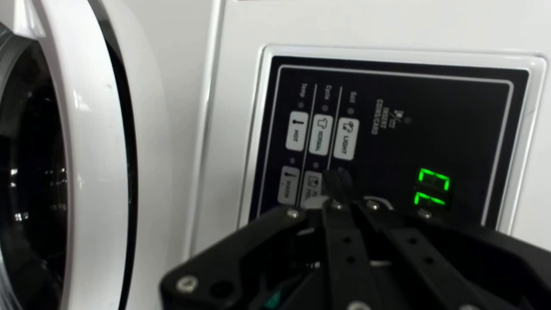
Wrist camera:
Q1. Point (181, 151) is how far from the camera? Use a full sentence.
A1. The estimated depth of point (181, 151) from the camera is 22.7 cm.

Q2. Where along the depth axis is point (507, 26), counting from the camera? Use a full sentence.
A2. From the lens, point (507, 26) is about 14.2 cm away.

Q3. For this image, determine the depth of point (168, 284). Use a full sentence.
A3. The estimated depth of point (168, 284) from the camera is 8.4 cm.

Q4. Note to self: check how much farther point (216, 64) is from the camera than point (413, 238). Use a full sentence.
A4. From the viewpoint, point (216, 64) is farther than point (413, 238) by approximately 11.3 cm.

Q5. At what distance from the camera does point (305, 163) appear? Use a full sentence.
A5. Point (305, 163) lies at roughly 18.4 cm from the camera.

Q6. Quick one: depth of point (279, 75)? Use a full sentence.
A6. From the look of it, point (279, 75) is 18.9 cm from the camera.

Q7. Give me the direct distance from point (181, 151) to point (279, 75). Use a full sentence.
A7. The real-world distance between point (181, 151) and point (279, 75) is approximately 9.1 cm.

